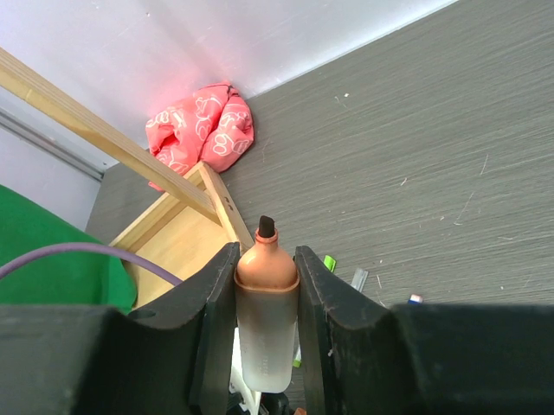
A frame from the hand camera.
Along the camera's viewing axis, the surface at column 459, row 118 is 442 mm out.
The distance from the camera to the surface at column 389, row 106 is 513 mm.
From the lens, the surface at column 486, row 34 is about 480 mm away.
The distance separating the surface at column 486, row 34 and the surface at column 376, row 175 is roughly 259 mm.
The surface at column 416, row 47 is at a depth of 539 mm.
